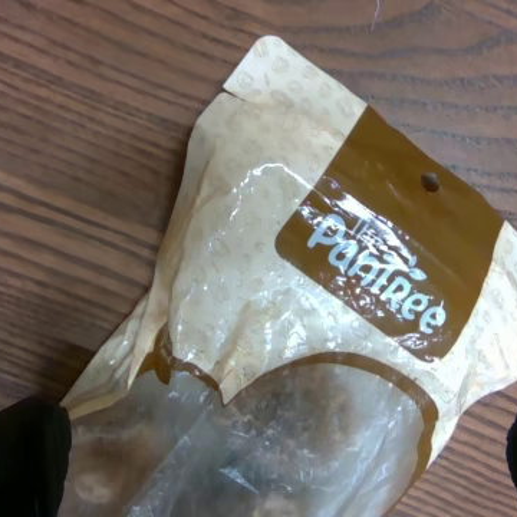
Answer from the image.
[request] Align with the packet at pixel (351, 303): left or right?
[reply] Right
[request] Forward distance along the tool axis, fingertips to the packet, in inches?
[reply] 2.4 inches
